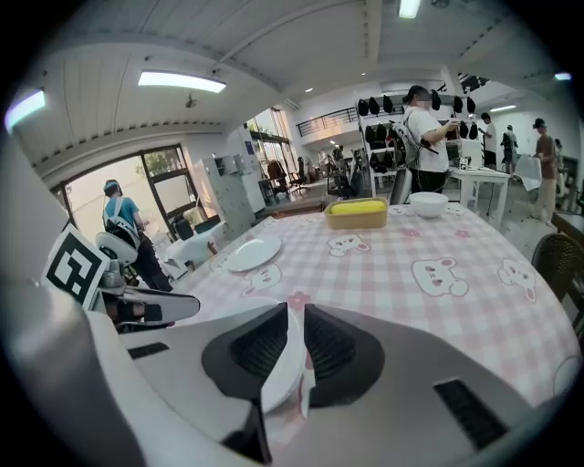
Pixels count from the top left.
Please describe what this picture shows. The picture shows a gripper's view of a table with a plate, a bowl and a yellow container on it, in a large room where several people are standing.
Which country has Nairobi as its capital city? Nairobi is the capital city of Kenya.
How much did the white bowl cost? The price of the bowl cannot be determined from the photo.
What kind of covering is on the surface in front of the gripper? The surface is covered by a pink and white checked cloth with rabbit designs.
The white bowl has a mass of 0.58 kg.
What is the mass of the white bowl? 0.58 kg
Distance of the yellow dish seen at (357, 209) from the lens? 0.33 m
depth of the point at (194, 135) 2.44 m
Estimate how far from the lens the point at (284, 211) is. 3.30 m
